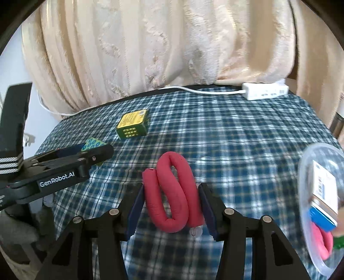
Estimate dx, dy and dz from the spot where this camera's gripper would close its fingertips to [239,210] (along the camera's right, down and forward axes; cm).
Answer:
(7.9, 3.5, 0.6)

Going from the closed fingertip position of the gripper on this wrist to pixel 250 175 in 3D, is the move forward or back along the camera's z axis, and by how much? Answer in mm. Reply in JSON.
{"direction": "forward", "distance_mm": 34}

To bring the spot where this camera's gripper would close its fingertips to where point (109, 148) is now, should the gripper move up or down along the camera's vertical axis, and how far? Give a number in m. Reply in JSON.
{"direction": "up", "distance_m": 0.041}

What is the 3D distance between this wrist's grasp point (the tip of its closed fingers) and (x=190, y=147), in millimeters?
108

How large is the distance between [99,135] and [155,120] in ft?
0.54

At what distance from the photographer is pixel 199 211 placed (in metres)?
0.10

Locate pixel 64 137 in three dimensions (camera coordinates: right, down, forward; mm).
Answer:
(-426, -55, 391)

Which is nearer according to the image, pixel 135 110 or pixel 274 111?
pixel 274 111

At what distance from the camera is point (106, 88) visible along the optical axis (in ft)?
1.49

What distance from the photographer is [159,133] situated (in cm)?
26.9

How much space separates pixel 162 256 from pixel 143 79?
49.6cm

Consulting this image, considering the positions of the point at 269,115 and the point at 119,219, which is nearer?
the point at 119,219

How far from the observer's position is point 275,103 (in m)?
0.27

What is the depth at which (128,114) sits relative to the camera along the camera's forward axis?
0.977 ft

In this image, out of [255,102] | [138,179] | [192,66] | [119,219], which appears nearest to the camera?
[119,219]

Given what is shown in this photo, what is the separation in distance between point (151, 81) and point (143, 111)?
21.8 cm

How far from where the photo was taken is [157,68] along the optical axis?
15.03 inches

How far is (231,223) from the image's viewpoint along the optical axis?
0.06 meters

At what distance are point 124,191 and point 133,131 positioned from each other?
131 millimetres

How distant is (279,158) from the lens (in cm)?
16.5

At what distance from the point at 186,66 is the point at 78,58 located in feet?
1.47

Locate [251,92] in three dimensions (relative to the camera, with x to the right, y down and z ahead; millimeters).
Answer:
(213, -160, 289)

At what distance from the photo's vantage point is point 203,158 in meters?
0.20

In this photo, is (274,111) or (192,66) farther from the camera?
(192,66)

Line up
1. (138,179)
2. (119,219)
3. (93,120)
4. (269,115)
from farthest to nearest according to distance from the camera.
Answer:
(93,120), (269,115), (138,179), (119,219)

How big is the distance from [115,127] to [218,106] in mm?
275

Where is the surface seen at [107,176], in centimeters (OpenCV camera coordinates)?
(-11.8, 4.4, 21.3)
